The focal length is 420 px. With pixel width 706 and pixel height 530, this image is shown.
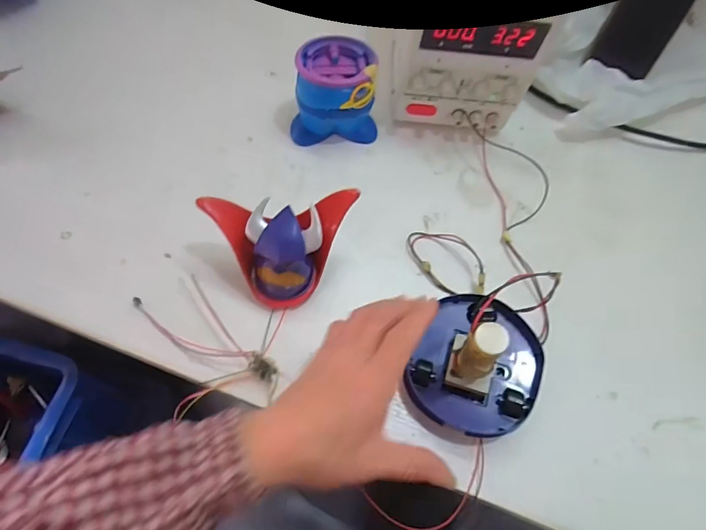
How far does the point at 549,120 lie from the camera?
50.4 centimetres

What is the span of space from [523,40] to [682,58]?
283 millimetres

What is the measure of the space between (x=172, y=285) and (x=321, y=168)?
197mm

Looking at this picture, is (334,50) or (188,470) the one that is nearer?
(188,470)

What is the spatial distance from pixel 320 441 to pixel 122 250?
0.27 metres

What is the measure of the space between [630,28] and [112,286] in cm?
63.0

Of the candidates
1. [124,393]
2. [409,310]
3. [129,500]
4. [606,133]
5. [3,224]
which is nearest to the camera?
[129,500]

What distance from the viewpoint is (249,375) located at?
1.115 ft

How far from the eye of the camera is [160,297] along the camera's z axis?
368 mm

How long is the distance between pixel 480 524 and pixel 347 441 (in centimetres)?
33.8

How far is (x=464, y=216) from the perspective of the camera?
0.44m

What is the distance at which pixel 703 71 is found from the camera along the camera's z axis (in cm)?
53.4

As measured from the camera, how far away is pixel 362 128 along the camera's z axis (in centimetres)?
47.0

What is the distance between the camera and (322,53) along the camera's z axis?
16.90 inches

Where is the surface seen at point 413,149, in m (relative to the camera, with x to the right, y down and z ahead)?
(0.067, -0.129, 0.477)

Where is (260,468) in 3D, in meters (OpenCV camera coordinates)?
(-0.053, 0.116, 0.239)

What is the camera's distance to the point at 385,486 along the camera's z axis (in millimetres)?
600

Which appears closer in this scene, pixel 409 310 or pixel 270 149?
pixel 409 310

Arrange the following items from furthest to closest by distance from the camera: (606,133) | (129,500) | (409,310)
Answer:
(606,133) > (409,310) > (129,500)

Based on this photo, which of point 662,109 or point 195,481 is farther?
point 662,109

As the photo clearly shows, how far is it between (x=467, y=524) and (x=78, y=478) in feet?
1.42

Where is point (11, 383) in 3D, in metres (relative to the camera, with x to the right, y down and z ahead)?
(-0.424, 0.146, 0.500)

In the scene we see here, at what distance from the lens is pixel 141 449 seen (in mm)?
231
